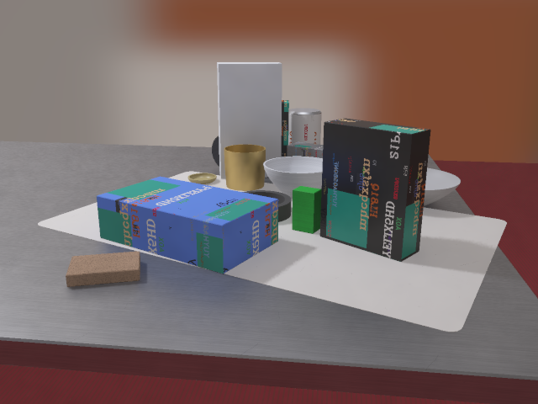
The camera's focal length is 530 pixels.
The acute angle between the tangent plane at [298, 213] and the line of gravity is 0°.
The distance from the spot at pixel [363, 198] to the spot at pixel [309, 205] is 3.5 inches.
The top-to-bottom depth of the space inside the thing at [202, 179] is 0.3 inches.
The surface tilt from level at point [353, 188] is 90°.
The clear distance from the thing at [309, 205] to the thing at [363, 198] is 0.5 inches.
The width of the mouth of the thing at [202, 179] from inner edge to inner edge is 1.9 inches.
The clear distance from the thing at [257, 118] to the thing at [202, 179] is 0.5 inches.
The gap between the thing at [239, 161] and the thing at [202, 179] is 0.9 inches.
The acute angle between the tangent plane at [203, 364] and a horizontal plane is 90°.
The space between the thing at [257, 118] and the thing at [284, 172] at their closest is 2.5 inches.
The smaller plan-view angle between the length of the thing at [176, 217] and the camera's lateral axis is 33°.
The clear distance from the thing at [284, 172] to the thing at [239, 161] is 0.5 inches.
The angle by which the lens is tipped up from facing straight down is 72°.
